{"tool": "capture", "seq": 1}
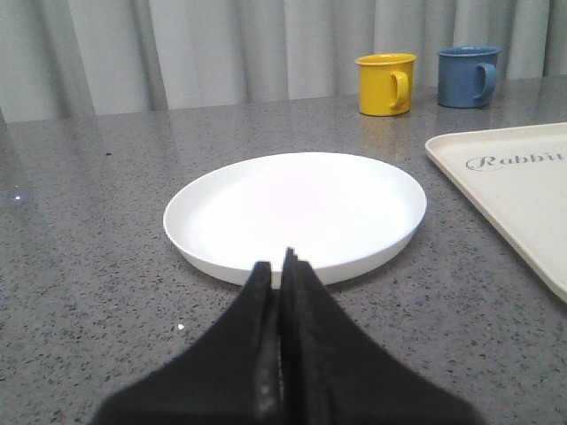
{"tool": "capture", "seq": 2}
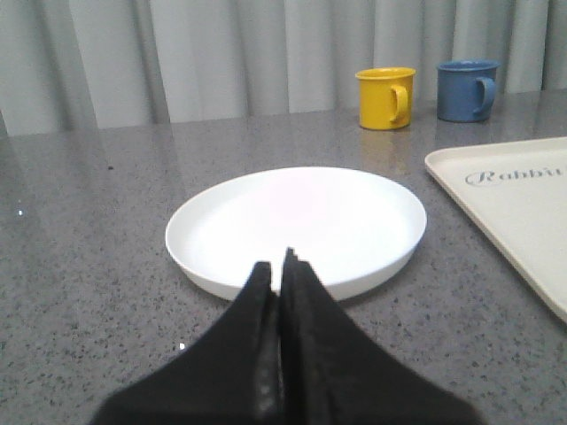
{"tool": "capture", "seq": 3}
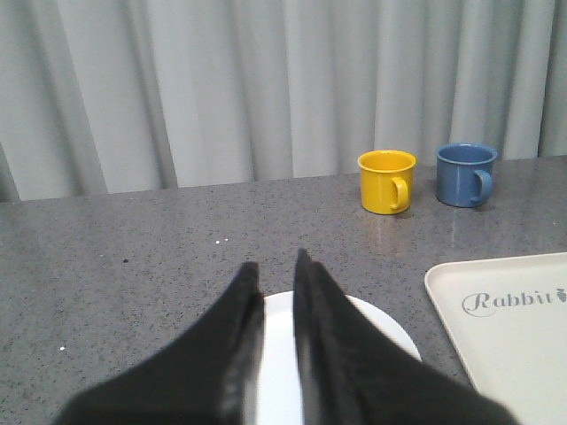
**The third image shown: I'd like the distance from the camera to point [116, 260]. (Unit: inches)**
about 21.7 inches

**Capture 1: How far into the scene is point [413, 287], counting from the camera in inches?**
about 9.4 inches

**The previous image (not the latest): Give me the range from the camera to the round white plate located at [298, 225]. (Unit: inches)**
about 13.5 inches

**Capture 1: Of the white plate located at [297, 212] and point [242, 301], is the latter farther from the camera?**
no

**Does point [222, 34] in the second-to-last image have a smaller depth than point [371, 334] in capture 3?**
no

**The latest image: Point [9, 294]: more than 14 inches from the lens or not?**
yes

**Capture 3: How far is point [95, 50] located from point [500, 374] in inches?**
about 25.2 inches

